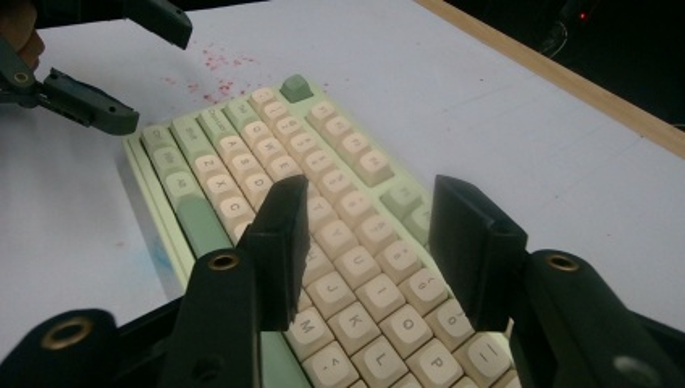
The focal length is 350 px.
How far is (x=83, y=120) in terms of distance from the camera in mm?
174

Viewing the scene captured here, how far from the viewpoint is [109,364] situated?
0.055 metres

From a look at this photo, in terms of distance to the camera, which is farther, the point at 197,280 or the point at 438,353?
the point at 438,353

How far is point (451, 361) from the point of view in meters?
0.144

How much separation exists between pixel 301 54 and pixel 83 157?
21.7 centimetres

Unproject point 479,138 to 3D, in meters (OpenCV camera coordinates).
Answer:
(0.118, -0.047, 0.301)

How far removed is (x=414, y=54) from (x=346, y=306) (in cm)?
31.6

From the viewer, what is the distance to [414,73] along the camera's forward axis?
35.9 centimetres

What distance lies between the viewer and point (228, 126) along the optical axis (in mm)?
229

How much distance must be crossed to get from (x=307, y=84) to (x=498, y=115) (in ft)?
0.604

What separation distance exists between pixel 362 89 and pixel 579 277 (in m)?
0.289

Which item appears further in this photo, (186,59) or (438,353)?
(186,59)

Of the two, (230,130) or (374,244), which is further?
(230,130)

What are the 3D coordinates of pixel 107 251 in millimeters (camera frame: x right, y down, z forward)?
(-131, 32, 195)

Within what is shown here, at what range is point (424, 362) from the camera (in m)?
0.144

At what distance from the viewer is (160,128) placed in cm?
22.3

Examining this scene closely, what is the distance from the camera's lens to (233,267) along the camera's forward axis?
6.9 cm

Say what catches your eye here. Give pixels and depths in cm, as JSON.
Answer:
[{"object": "key rows", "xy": [348, 243], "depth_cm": 17.8}]
